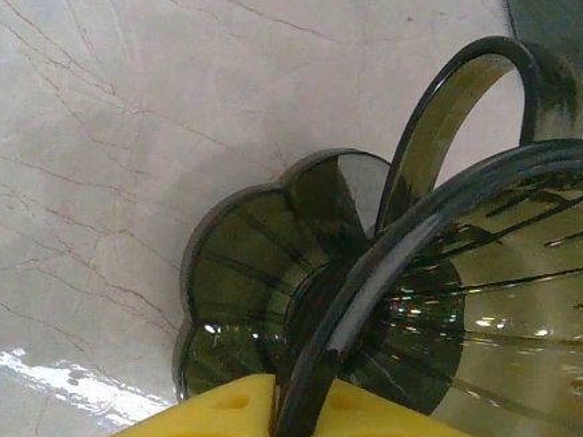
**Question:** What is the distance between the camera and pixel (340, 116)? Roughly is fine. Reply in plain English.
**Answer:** Maybe 161 mm.

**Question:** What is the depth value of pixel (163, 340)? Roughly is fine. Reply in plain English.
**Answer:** Roughly 151 mm from the viewpoint.

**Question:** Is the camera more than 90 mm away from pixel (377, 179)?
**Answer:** yep

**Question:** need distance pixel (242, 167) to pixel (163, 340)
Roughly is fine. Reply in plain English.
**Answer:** ~55 mm

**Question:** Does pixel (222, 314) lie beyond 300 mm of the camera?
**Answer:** nope

